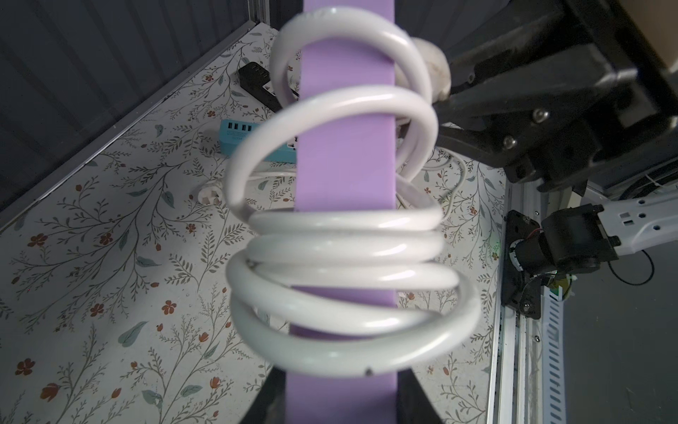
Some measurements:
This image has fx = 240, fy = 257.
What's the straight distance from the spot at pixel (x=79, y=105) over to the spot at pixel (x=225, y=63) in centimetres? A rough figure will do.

26 centimeters.

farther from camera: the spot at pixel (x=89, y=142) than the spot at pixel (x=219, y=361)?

Yes.

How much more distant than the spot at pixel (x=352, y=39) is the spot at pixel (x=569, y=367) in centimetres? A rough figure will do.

33 centimeters.

